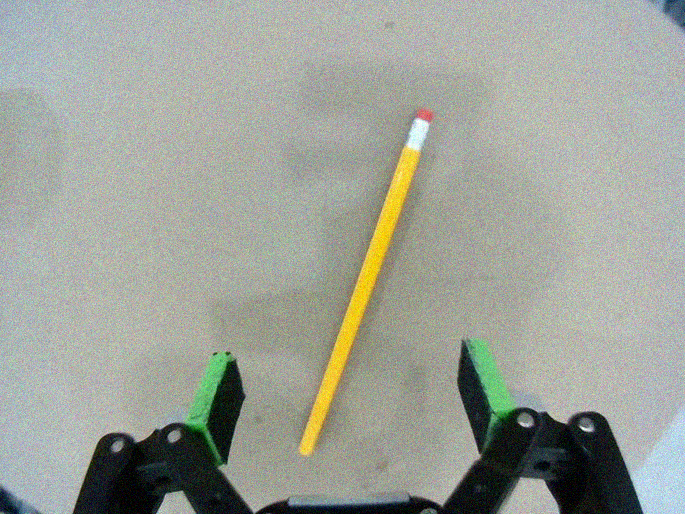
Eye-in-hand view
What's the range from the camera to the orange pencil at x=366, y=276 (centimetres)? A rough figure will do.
The camera is 17 cm from the orange pencil at x=366, y=276.
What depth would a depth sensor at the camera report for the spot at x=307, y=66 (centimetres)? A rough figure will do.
About 15 cm.
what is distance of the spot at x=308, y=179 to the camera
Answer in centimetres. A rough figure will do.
Approximately 16 cm.
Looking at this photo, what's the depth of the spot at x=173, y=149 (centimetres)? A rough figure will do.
About 16 cm from the camera.
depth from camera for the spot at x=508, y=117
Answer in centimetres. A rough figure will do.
15 cm or so.
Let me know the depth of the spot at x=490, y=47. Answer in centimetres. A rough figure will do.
Roughly 15 cm from the viewpoint.
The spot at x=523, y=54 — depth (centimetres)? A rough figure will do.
15 cm.
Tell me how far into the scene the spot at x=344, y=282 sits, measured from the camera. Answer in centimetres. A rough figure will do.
Maybe 18 cm.
